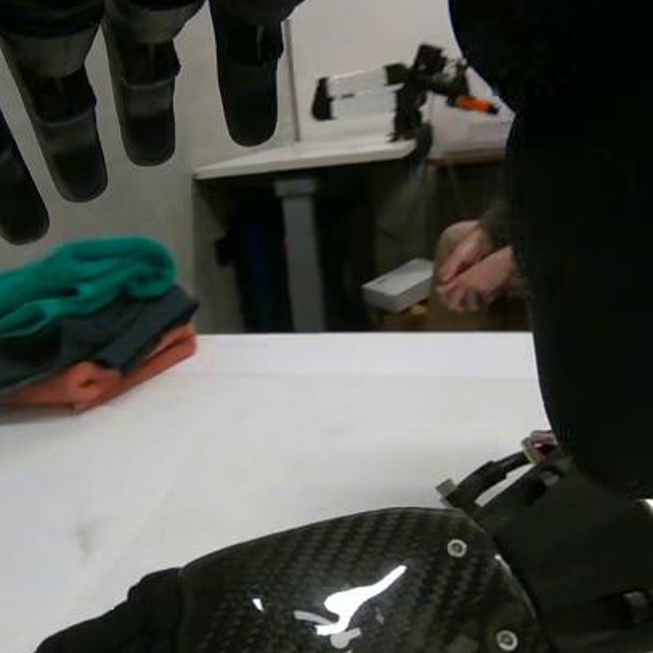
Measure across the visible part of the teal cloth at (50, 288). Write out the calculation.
True size ≈ 5.8 cm
Edges: (42, 260), (59, 318)
Size in the image = √((59 − 42)² + (318 − 260)²) = 60 px
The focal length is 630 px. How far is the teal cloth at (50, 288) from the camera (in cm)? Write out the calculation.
Distance = focal length × true size / size in the image = 630 × 5.8 / 60 = 60.9 cm
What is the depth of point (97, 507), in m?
0.462
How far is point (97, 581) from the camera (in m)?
0.385
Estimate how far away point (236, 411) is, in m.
0.583
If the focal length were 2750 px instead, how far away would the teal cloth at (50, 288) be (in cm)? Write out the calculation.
Distance = focal length × true size / size in the image = 2750 × 5.8 / 60 = 265.8 cm
